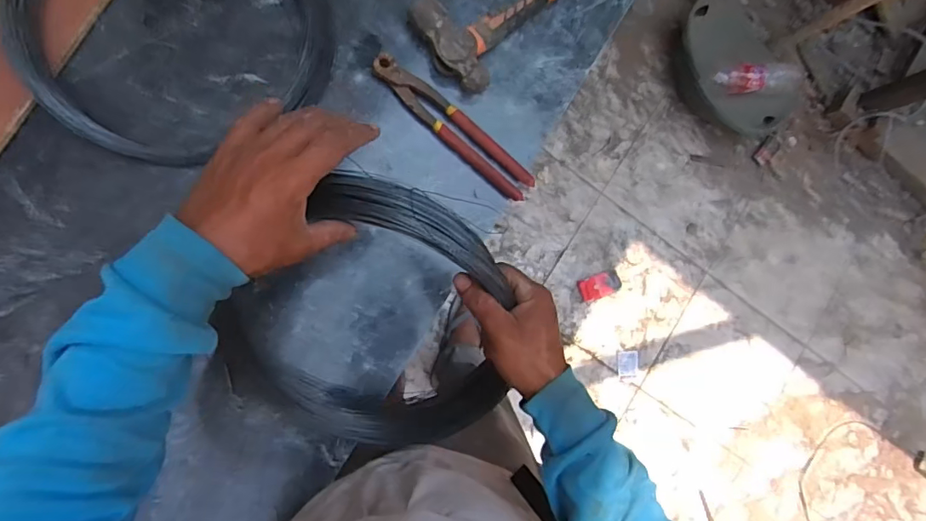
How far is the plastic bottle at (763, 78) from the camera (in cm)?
148.0
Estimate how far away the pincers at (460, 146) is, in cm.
58.9
